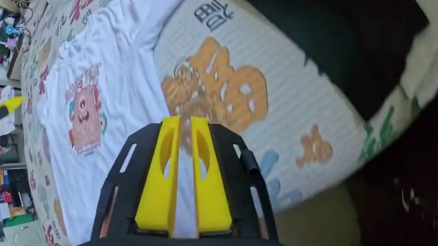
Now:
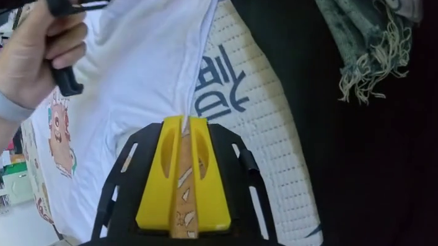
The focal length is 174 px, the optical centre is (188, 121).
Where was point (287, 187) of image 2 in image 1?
[272, 41]
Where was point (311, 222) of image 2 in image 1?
[300, 56]
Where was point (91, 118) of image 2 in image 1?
[127, 72]
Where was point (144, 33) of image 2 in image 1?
[166, 7]
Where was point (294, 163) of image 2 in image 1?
[269, 29]
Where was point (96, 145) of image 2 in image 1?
[132, 90]
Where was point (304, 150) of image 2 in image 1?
[269, 18]
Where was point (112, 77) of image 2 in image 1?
[145, 37]
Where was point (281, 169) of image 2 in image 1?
[264, 34]
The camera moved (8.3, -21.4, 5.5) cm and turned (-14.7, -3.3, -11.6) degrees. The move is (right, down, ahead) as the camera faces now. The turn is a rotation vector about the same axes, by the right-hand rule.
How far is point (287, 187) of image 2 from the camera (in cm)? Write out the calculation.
In image 1: (272, 41)
Lens distortion: too large to triangulate
Depth: about 14.2 cm
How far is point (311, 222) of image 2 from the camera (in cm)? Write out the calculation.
In image 1: (300, 56)
Lens distortion: too large to triangulate
Depth: about 13.0 cm
